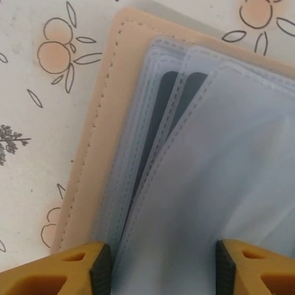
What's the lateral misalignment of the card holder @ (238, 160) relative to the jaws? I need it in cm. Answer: right 2.3 cm
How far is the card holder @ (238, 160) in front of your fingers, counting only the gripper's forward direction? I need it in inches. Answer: approximately 0.5 in
